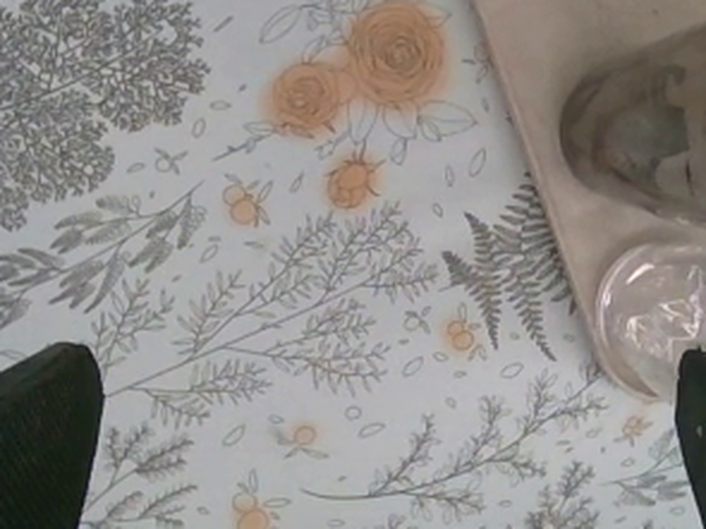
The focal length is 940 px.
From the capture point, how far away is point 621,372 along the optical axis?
1.356 feet

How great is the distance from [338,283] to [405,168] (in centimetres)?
5.6

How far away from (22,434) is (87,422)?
0.025m

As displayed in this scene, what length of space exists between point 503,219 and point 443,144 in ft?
0.137

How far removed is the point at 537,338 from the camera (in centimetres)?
41.4

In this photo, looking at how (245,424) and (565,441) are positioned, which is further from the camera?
(565,441)

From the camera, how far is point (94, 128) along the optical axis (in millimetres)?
367

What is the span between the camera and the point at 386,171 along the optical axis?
1.285 feet

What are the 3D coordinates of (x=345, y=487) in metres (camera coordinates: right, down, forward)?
(-0.003, 0.096, 0.405)

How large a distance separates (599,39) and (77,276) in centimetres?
23.9

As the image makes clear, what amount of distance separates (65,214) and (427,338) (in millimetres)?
157

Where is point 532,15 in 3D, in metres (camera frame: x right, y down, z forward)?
(0.076, -0.105, 0.392)

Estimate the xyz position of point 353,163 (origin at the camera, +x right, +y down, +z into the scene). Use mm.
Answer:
(0, -42, 388)

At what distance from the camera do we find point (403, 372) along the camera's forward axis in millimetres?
404

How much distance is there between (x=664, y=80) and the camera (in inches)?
11.81

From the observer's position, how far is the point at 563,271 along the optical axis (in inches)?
16.26

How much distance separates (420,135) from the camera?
0.393 m

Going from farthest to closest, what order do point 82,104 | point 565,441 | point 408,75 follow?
point 565,441 → point 408,75 → point 82,104

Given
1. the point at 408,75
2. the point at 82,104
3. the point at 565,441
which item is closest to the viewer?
the point at 82,104

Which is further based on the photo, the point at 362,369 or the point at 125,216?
the point at 362,369

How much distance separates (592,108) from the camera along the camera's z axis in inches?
14.28

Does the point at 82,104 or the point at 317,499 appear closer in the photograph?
the point at 82,104

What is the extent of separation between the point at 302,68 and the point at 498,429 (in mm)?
179
